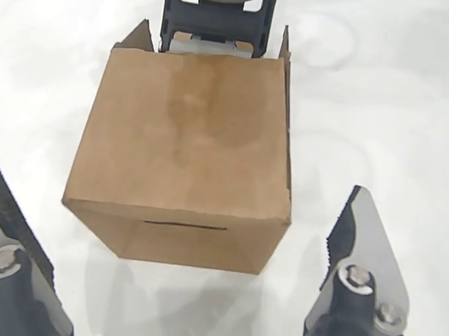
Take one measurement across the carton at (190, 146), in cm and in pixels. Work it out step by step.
True size ≈ 7.8 cm
Edge pixels: (81, 137), (289, 155)
Size in pixels = √((289 - 81)² + (155 - 137)²) = 209 px
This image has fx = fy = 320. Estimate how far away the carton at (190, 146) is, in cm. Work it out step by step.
Depth = focal length × true size / size in pixels = 320 × 7.8 / 209 = 11.9 cm
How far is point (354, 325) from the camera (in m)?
0.070
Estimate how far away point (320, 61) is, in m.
0.251
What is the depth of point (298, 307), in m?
0.164
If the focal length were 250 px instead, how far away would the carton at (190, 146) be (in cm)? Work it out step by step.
Depth = focal length × true size / size in pixels = 250 × 7.8 / 209 = 9.3 cm
